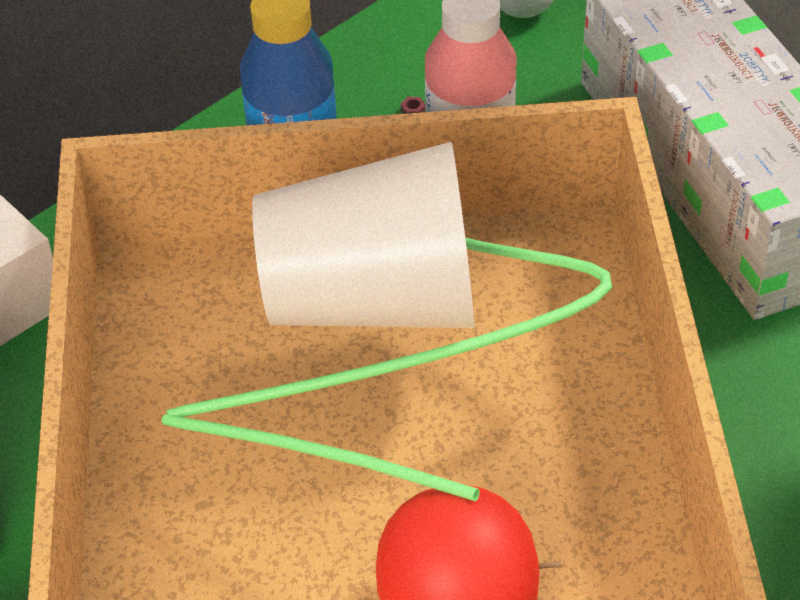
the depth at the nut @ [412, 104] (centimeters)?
101.6
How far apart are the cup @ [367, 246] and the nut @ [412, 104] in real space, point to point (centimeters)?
25.2
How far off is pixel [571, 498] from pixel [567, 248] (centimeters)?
16.4
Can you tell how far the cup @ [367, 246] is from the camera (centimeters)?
78.2
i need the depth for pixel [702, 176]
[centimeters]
90.7
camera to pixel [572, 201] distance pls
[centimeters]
95.0
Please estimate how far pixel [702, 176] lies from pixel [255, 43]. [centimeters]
24.3
